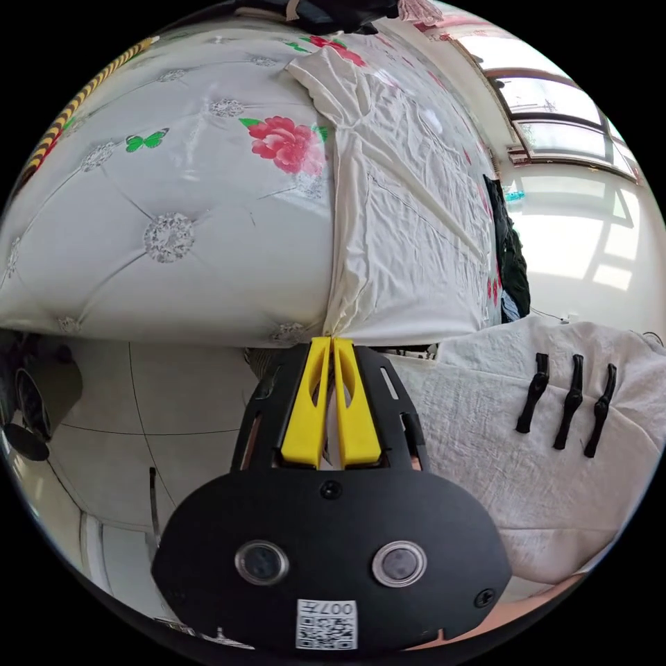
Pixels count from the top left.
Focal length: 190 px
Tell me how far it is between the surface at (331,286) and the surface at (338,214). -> About 6.2 centimetres, straight-line.
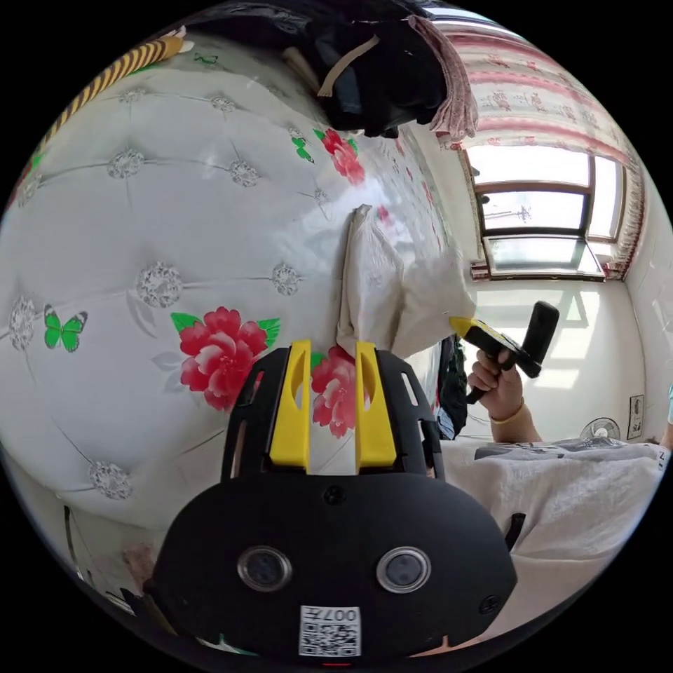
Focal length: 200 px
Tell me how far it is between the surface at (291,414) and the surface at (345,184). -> About 36.0 centimetres, straight-line.
